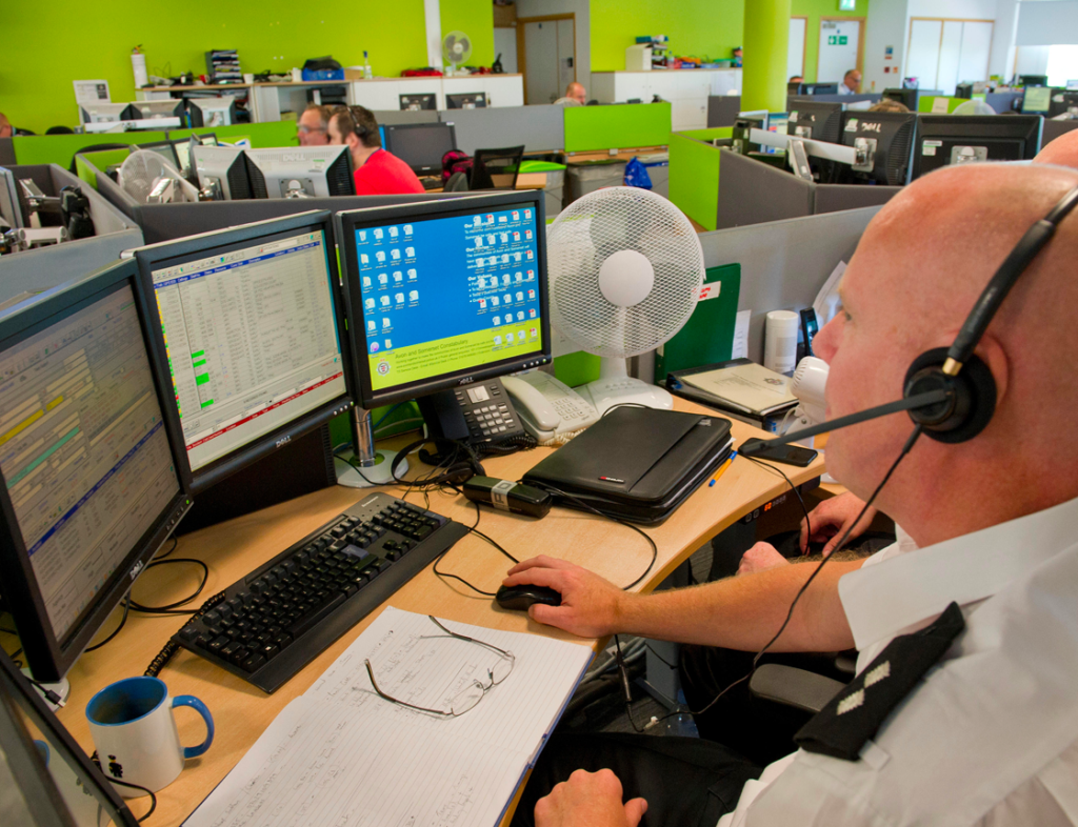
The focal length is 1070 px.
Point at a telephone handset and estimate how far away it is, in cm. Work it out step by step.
Pixel: (549, 406)
Edge pixels: (502, 379), (584, 427)
Apparent size = sqrt((584 - 502)^2 + (427 - 379)^2) = 95 px
True size ≈ 14.7 cm
Distance from the camera = focal length * true size / apparent size = 1070 * 14.7 / 95 = 165.6 cm
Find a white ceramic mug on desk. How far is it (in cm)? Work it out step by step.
Pixel: (141, 733)
Edge pixels: (110, 684), (173, 781)
Apparent size = sqrt((173 - 110)^2 + (781 - 684)^2) = 116 px
True size ≈ 10.4 cm
Distance from the camera = focal length * true size / apparent size = 1070 * 10.4 / 116 = 95.9 cm
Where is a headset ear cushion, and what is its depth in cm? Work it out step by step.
Pixel: (962, 402)
Edge pixels: (917, 357), (981, 429)
Apparent size = sqrt((981 - 917)^2 + (429 - 357)^2) = 96 px
True size ≈ 6.8 cm
Distance from the camera = focal length * true size / apparent size = 1070 * 6.8 / 96 = 75.8 cm
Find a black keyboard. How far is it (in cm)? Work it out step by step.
Pixel: (317, 589)
Edge pixels: (207, 658), (436, 513)
Apparent size = sqrt((436 - 207)^2 + (658 - 513)^2) = 271 px
True size ≈ 30.5 cm
Distance from the camera = focal length * true size / apparent size = 1070 * 30.5 / 271 = 120.4 cm
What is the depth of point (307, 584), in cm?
120.5
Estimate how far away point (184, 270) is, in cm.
117.8
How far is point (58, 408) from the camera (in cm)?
96.0
